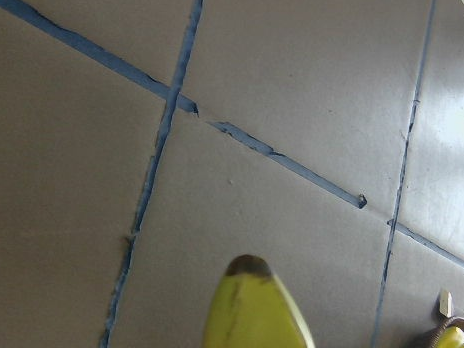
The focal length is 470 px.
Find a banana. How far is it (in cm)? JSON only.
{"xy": [258, 347], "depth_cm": 13.8}
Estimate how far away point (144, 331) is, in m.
0.335
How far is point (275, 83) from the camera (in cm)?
42.8
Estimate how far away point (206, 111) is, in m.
0.369
